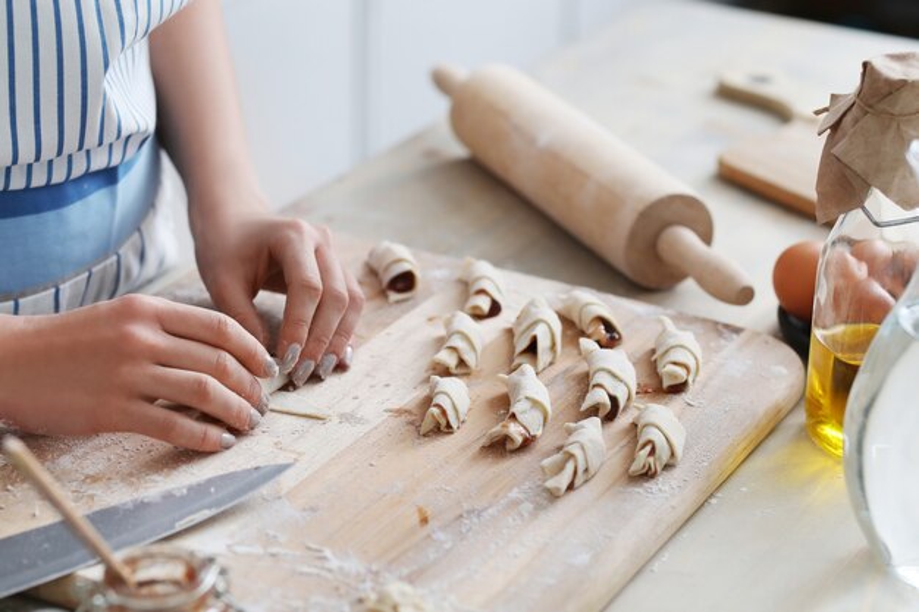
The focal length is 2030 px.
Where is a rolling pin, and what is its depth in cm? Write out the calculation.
Pixel: (587, 182)
Edge pixels: (435, 68), (749, 300)
Apparent span = √((749 − 435)² + (300 − 68)²) = 390 px
Actual span ≈ 32.0 cm
Distance = focal length × actual span / apparent span = 2030 × 32.0 / 390 = 166.6 cm
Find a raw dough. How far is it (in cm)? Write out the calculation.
Pixel: (523, 410)
Edge pixels: (510, 449), (535, 372)
Apparent span = √((535 − 510)² + (449 − 372)²) = 81 px
Actual span ≈ 5.5 cm
Distance = focal length × actual span / apparent span = 2030 × 5.5 / 81 = 137.8 cm
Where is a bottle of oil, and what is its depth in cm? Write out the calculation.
Pixel: (855, 306)
Edge pixels: (814, 441), (884, 197)
Apparent span = √((884 − 814)² + (441 − 197)²) = 254 px
Actual span ≈ 16.7 cm
Distance = focal length × actual span / apparent span = 2030 × 16.7 / 254 = 133.5 cm
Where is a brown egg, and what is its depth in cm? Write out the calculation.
Pixel: (797, 278)
Edge pixels: (793, 316), (800, 242)
Apparent span = √((800 − 793)² + (316 − 242)²) = 74 px
Actual span ≈ 5.5 cm
Distance = focal length × actual span / apparent span = 2030 × 5.5 / 74 = 150.9 cm
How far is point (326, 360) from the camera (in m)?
1.418
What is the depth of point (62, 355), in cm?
130.1
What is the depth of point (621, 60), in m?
2.078
